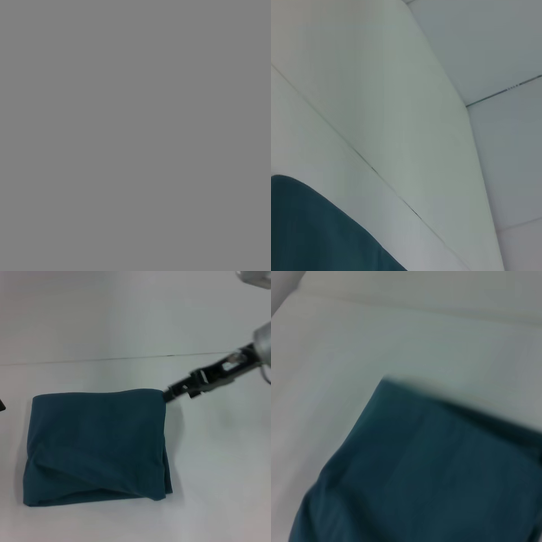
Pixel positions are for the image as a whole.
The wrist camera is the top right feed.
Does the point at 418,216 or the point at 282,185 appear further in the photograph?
the point at 418,216

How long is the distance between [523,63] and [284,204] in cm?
99.2

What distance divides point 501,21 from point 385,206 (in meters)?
0.727

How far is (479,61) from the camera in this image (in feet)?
3.951

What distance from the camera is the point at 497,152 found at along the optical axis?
3.966ft

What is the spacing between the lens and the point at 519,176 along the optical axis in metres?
1.143

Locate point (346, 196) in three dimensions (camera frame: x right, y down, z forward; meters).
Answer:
(-0.059, 0.060, 0.450)

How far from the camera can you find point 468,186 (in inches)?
38.87

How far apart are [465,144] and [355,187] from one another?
68.5cm

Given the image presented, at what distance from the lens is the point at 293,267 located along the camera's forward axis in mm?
327

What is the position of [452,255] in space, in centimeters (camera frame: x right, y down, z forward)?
(7.0, 18.2, 70.4)

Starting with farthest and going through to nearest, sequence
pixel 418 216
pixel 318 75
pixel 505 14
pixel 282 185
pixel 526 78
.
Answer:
pixel 526 78, pixel 505 14, pixel 418 216, pixel 318 75, pixel 282 185

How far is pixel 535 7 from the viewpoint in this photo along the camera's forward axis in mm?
1100

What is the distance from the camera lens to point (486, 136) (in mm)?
1249

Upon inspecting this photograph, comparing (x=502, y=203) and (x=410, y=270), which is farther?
(x=502, y=203)

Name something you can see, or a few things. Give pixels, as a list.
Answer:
- shirt (328,265)

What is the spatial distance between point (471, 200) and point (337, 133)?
538 mm

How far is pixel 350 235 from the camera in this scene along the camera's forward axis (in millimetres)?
427
